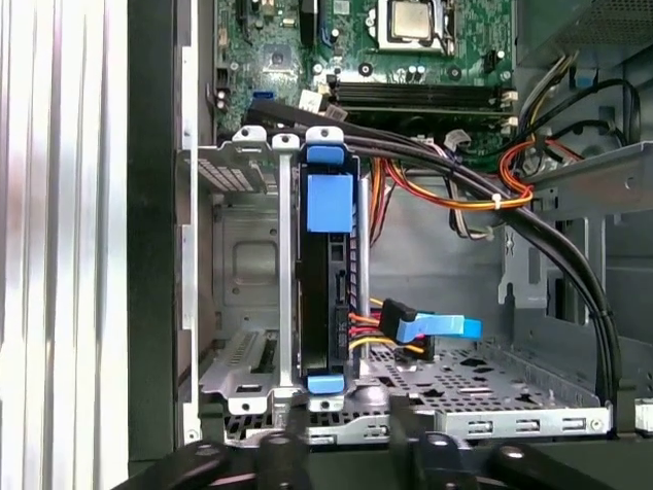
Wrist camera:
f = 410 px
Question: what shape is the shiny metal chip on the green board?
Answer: roughly square

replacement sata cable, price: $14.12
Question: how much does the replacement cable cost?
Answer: the replacement cable costs $14.12.

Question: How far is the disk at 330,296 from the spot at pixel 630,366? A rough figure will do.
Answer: 17 cm

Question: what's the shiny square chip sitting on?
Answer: the green circuit board

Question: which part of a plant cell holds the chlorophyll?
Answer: the chloroplasts

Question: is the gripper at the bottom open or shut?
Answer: it's open

